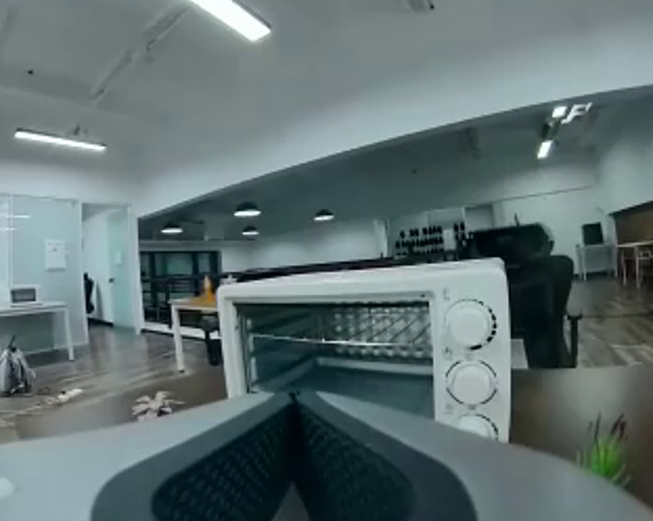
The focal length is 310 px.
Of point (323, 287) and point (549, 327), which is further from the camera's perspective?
point (549, 327)

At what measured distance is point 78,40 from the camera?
2.052m

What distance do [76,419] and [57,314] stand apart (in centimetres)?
401.2

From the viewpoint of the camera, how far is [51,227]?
3.323 metres

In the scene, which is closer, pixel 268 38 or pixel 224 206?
pixel 268 38

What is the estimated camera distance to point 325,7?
6.739 ft

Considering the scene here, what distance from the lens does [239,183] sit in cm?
309.2

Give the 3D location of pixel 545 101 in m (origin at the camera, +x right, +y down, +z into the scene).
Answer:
(1.514, -1.048, 1.803)

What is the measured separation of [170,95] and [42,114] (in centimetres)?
182.0

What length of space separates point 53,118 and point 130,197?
1628 millimetres

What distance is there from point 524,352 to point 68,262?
4897mm

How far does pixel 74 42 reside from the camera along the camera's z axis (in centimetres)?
205.5

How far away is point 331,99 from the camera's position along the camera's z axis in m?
2.509

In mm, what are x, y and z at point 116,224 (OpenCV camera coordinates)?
(-3222, -517, 4220)

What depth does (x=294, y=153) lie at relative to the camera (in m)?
2.744

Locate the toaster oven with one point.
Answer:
(365,342)

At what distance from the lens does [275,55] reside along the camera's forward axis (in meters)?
2.552

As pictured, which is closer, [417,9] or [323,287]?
[323,287]
